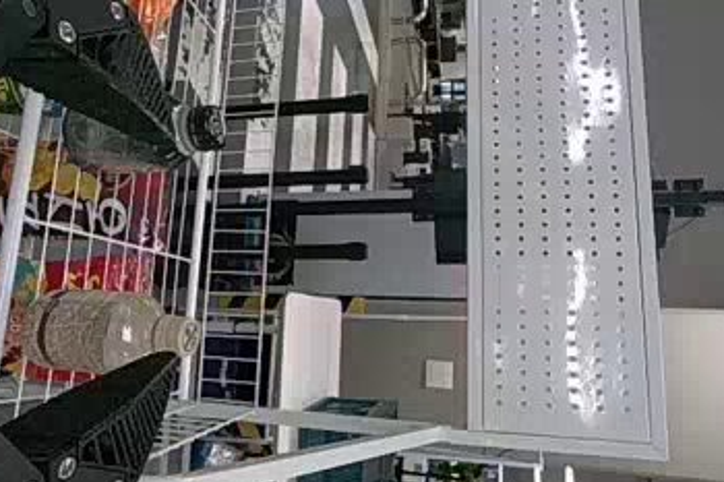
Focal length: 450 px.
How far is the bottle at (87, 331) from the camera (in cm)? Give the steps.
True size: about 12.0 cm
Opposite edges: (23, 329), (199, 337)
Size in the image = sqrt((199 - 23)^2 + (337 - 329)^2) = 176 px
Depth = focal length * true size / size in the image = 450 * 12.0 / 176 = 30.7 cm
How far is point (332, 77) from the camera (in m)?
4.499
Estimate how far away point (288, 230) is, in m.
2.434
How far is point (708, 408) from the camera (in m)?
1.806
